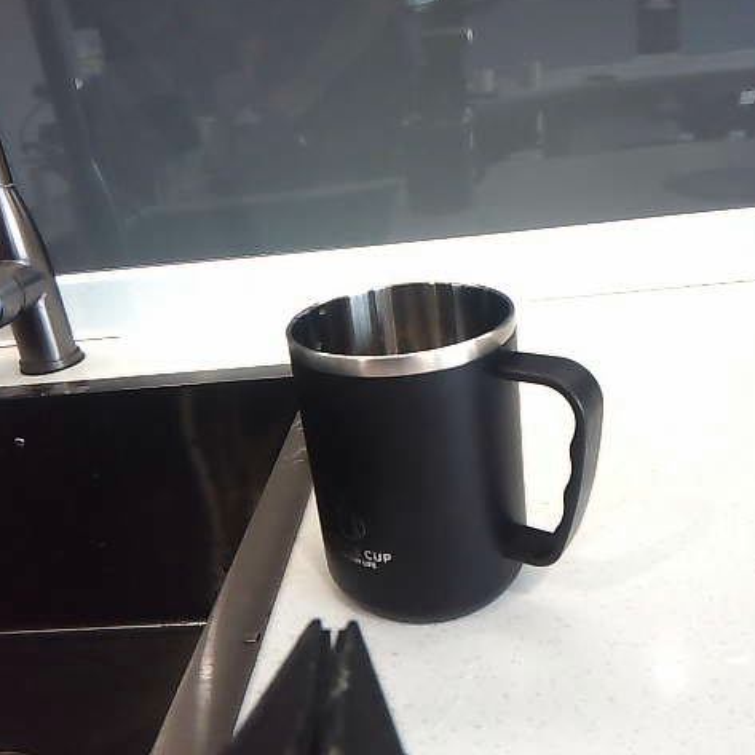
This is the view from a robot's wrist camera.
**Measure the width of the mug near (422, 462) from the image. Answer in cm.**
My estimate is 10.5 centimeters.

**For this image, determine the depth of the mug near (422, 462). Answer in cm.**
24.2 centimeters from the camera.

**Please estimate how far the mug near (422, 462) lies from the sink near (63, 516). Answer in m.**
I get 0.397 meters.

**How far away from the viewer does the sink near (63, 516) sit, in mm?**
About 535 millimeters from the camera.

